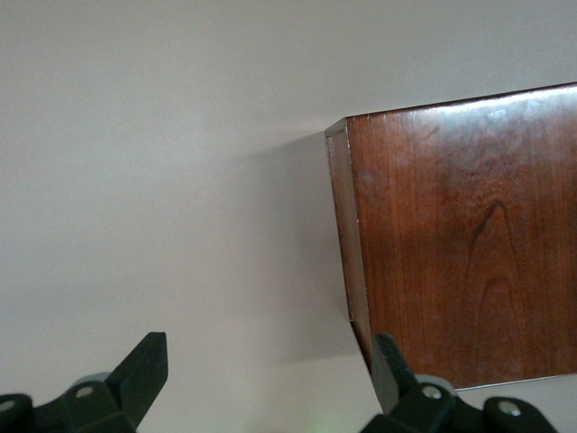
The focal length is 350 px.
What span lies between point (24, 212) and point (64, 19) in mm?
324

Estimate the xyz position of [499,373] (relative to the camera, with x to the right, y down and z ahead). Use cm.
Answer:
(25.2, 18.5, 42.0)

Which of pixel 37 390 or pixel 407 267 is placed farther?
pixel 37 390

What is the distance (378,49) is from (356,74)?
0.051m

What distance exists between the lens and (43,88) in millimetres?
562

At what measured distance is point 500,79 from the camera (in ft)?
1.841

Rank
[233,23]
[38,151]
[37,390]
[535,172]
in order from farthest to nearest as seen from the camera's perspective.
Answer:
[37,390], [38,151], [233,23], [535,172]

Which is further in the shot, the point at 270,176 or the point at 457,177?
the point at 270,176

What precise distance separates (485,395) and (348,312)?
311mm

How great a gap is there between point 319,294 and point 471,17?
1.689 feet

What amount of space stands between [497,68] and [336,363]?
57.6 centimetres

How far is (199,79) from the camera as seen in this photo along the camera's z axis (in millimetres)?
561

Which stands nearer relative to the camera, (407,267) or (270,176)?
(407,267)

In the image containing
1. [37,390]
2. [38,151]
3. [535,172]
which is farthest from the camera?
[37,390]

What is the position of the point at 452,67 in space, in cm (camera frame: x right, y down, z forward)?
(25.8, -24.6, 55.7)

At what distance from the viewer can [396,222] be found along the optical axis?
15.22 inches

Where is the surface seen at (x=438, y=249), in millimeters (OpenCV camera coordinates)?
(166, 33, 392)

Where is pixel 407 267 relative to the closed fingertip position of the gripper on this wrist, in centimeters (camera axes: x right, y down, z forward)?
(14.2, -0.9, 23.1)

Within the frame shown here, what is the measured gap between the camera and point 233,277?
0.621m

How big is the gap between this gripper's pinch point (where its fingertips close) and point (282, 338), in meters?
0.503

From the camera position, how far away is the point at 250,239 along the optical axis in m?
0.608

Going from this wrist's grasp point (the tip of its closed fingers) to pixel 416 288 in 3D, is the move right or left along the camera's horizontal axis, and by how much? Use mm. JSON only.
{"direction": "right", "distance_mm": 154}

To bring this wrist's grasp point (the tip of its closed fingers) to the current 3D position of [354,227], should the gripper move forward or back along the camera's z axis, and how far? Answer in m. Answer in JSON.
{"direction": "forward", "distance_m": 0.249}

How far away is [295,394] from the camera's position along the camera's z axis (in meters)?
0.663

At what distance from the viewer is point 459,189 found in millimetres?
380

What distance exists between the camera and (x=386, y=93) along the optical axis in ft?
1.851

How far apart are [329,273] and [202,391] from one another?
333 mm
